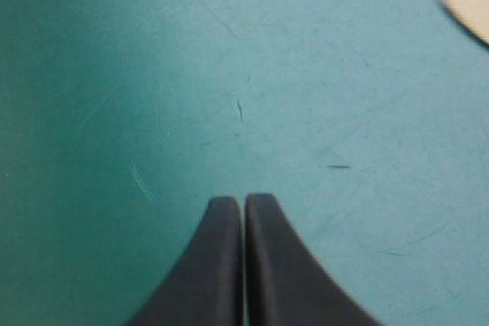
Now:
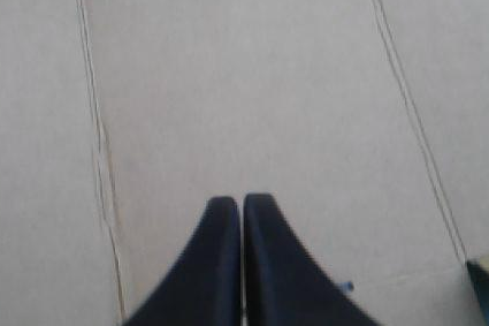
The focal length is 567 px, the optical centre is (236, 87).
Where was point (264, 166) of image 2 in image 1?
[313, 30]
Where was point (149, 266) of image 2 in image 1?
[186, 136]
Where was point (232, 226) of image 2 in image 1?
on the gripper
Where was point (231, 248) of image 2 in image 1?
on the gripper
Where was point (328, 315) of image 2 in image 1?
on the gripper
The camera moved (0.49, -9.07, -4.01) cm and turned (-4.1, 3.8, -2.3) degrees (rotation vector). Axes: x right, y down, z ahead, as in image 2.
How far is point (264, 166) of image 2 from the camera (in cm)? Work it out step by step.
In image 1: (313, 30)
Lens distortion: small
Corrected for the turn = (313, 30) rotated by (4.1, -3.8, 2.3) degrees = (279, -8)
Disparity in y = -8 - 166 = -174 px
Pixels from centre = -8 - 87 = -95 px
Depth = (focal length · move down - pixels from centre · move ahead) / disparity = (567 · (-9.07) - (-95) · (-4.01)) / (-174) = (-5142.69 - 380.95) / (-174) = -5523.64 / (-174) = 31.7 cm
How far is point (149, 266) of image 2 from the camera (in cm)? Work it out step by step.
In image 1: (186, 136)
Lens distortion: small
Corrected for the turn = (186, 136) rotated by (4.1, -3.8, 2.3) degrees = (147, 93)
Disparity in y = 93 - 266 = -173 px
Pixels from centre = 93 - 87 = 6 px
Depth = (focal length · move down - pixels from centre · move ahead) / disparity = (567 · (-9.07) - 6 · (-4.01)) / (-173) = (-5142.69 - (-24.06)) / (-173) = -5118.63 / (-173) = 29.6 cm
